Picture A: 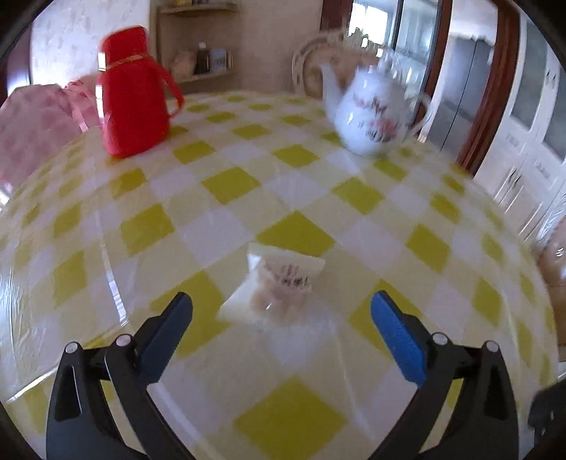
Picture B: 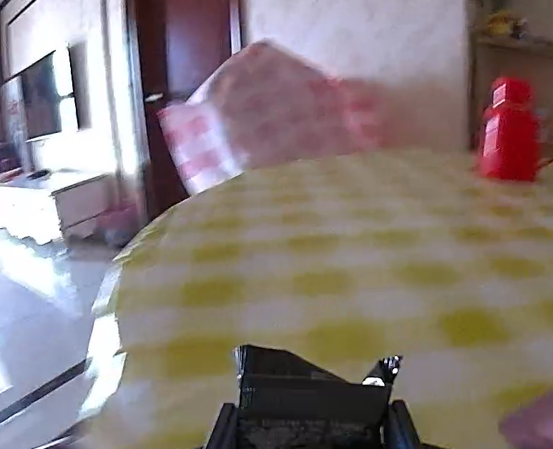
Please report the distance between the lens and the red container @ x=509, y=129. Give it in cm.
roughly 85.5 cm
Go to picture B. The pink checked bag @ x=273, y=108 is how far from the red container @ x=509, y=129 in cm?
roughly 80.4 cm
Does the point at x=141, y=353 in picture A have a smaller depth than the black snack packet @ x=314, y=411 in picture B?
yep
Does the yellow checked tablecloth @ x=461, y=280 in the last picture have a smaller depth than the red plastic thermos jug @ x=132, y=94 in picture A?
nope
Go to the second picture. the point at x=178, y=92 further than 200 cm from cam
yep
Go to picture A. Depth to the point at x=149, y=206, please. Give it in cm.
roughly 21.8 cm
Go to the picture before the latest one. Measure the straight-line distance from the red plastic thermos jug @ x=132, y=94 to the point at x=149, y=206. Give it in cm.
roughly 21.1 cm
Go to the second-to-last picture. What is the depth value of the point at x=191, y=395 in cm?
roughly 10.6 cm
